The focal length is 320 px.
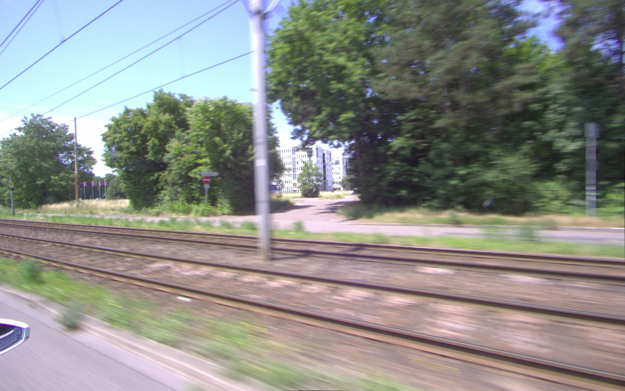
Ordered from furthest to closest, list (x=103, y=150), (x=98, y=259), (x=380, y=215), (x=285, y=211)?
1. (x=103, y=150)
2. (x=285, y=211)
3. (x=380, y=215)
4. (x=98, y=259)

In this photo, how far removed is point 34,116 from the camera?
43.7 meters

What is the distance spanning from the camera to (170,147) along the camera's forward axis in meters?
27.3

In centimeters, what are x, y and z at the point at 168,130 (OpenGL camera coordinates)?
(-1318, 619, -2909)

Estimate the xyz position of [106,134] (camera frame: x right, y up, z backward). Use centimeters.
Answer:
(-1942, 602, -3004)

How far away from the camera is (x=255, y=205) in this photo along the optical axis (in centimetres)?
2744

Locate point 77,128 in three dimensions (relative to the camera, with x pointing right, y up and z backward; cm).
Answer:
(-3029, 906, -4107)

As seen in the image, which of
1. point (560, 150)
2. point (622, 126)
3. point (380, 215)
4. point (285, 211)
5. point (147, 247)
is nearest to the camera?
point (147, 247)

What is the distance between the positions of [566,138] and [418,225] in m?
8.03

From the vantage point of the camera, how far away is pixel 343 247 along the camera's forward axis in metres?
9.14

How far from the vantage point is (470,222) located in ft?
47.0

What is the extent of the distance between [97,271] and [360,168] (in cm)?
1861

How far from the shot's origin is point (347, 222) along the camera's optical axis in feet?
59.4

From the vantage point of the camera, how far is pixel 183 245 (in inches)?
408

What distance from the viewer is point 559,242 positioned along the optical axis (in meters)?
9.35

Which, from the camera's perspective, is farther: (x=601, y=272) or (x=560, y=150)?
(x=560, y=150)

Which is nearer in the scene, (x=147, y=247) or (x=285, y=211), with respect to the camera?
(x=147, y=247)

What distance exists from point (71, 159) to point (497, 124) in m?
57.4

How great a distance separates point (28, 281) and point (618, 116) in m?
20.6

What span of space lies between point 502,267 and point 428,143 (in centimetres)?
1371

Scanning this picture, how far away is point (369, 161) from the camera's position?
797 inches

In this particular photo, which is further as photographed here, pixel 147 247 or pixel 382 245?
pixel 147 247

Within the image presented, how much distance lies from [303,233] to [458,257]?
18.7 ft
